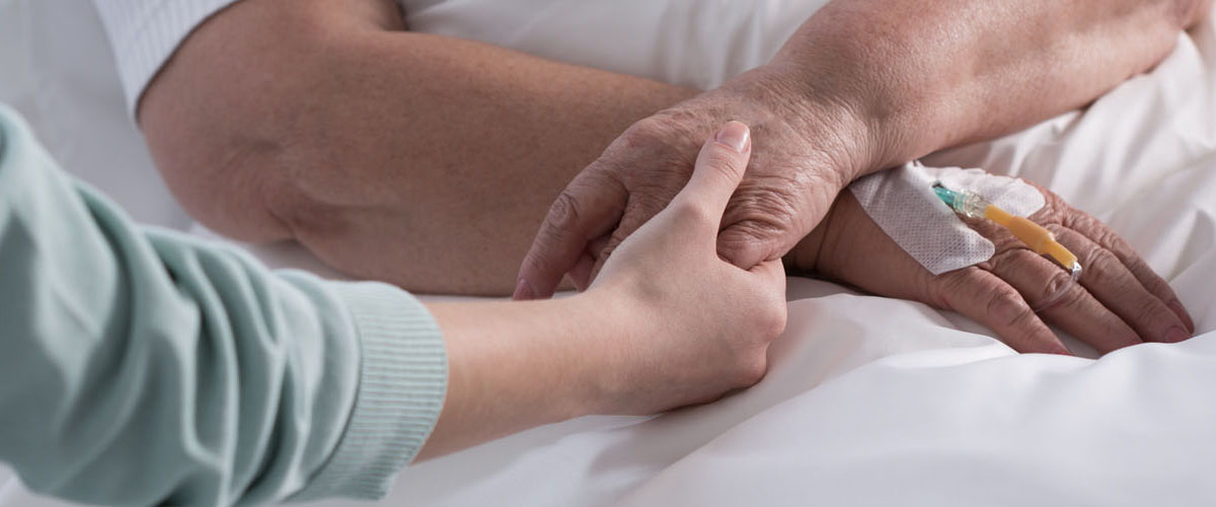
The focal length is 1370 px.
Q1. What is the maximum extent of the white adhesive tape? In inches, please. Leave out the unit.
A1. 3.1

Q2. From this vantage point, how far off is the white adhesive tape? In inches, please. Leave out the unit.
A2. 23.1

